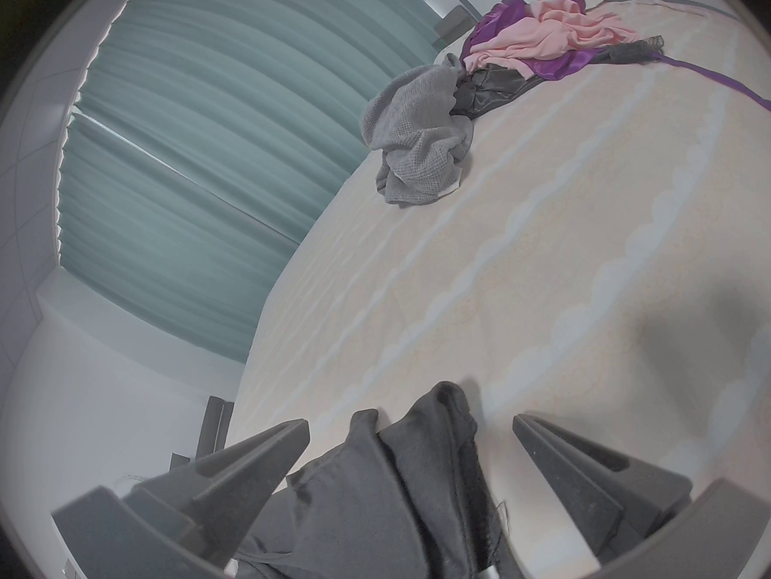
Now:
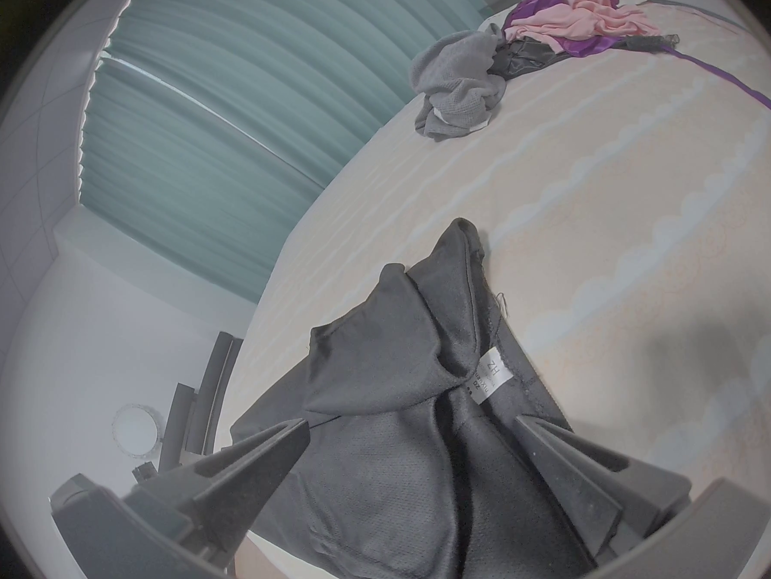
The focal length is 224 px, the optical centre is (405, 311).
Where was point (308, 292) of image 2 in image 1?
[284, 391]
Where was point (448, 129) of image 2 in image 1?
[412, 197]
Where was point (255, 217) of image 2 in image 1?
[233, 278]
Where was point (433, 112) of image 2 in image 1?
[393, 174]
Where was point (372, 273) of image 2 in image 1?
[345, 402]
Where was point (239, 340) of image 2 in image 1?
[230, 403]
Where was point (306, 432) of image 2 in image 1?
on the gripper
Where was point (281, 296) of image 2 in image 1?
[261, 379]
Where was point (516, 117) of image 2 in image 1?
[495, 175]
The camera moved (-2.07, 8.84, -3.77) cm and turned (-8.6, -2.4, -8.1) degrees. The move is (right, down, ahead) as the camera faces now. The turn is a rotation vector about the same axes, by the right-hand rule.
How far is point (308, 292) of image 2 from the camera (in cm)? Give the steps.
Same point in image 1: (284, 391)
Lens distortion: too large to triangulate
Depth ≈ 39.8 cm
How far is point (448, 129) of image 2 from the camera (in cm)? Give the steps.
Same point in image 1: (412, 197)
Lens distortion: too large to triangulate
Depth ≈ 25.7 cm
